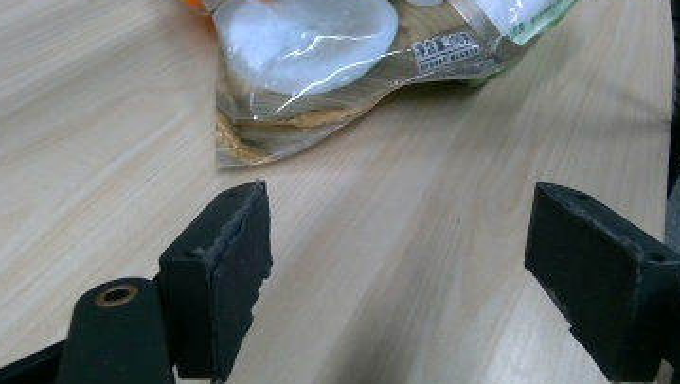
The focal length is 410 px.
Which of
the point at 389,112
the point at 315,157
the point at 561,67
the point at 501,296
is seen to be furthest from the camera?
the point at 561,67

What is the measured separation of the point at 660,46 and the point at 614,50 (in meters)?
0.042

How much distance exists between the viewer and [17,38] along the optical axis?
0.231m

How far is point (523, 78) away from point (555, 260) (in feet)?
0.615

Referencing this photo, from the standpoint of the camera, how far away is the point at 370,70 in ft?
0.619

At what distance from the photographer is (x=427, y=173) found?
193mm

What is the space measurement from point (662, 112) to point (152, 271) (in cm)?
28.5

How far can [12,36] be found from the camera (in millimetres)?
232

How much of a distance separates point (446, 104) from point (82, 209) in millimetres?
179

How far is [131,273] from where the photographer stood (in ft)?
0.511

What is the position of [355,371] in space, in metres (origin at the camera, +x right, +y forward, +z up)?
(0.005, 0.140, -0.061)

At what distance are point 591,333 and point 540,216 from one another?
28mm

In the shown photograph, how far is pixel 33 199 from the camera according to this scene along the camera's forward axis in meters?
0.172

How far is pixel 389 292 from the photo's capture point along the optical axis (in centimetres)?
15.7

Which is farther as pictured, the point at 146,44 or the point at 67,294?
the point at 146,44

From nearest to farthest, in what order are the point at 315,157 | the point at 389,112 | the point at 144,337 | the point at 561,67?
the point at 144,337
the point at 315,157
the point at 389,112
the point at 561,67

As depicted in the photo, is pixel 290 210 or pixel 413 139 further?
pixel 413 139

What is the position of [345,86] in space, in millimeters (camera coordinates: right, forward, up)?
(3, 188, 49)

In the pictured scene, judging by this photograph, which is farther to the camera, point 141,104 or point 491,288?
point 141,104

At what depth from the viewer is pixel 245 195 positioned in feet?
0.304

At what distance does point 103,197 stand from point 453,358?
0.152 meters

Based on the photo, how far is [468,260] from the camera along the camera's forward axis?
0.167m

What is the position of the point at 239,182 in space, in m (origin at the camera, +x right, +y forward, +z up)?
(-0.044, 0.183, 0.004)
